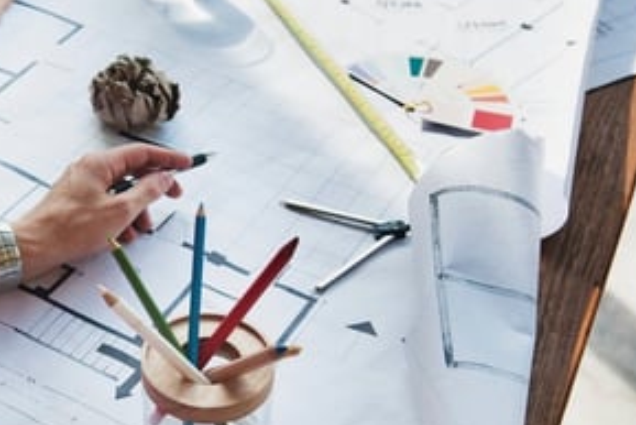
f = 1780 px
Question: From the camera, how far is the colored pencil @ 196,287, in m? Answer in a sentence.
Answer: From the lens, the colored pencil @ 196,287 is about 1.196 m away.

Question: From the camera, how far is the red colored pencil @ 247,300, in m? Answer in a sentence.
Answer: From the lens, the red colored pencil @ 247,300 is about 1.180 m away.

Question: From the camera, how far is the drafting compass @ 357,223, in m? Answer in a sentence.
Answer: From the lens, the drafting compass @ 357,223 is about 1.351 m away.

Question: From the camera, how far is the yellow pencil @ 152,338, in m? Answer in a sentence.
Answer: From the lens, the yellow pencil @ 152,338 is about 1.155 m away.

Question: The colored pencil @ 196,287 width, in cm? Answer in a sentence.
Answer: The colored pencil @ 196,287 is roughly 0.7 cm across.

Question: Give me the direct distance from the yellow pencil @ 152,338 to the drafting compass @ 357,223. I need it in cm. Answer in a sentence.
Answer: The direct distance between the yellow pencil @ 152,338 and the drafting compass @ 357,223 works out to 26.2 cm.

